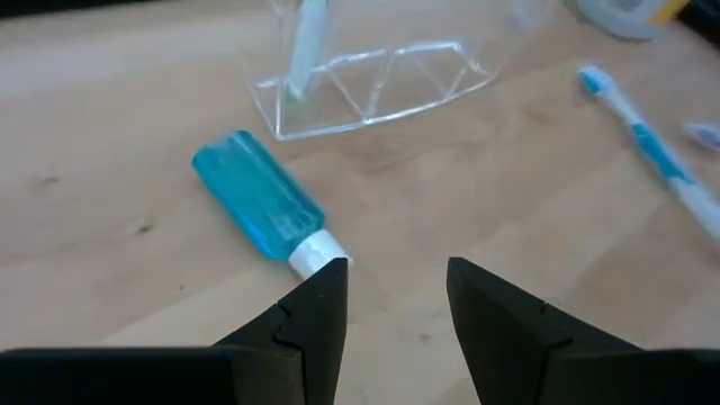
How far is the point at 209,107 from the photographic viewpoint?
208 mm

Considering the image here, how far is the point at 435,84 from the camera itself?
263 mm

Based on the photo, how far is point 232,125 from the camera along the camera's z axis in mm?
205

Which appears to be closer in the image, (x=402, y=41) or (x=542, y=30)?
(x=402, y=41)

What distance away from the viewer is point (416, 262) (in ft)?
0.614

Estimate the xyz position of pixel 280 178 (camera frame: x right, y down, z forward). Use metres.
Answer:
(-0.039, -0.013, 0.173)

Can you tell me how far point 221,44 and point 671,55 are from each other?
43.2cm

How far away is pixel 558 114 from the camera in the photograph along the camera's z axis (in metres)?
0.278

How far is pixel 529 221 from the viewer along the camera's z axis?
21.8 cm

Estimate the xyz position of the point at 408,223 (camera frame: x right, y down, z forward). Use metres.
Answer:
(0.025, 0.009, 0.198)

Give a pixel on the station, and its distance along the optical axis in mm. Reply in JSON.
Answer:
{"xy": [377, 83], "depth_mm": 250}

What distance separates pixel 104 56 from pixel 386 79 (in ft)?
0.568

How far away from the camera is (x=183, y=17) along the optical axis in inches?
9.50

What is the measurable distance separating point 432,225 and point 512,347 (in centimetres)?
13.3

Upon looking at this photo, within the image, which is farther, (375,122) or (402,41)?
(402,41)

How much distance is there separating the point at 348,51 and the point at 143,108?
0.139 meters

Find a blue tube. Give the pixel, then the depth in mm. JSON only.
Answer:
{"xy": [260, 208], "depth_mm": 162}

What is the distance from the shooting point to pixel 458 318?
97 millimetres

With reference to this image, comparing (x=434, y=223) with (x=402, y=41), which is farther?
(x=402, y=41)
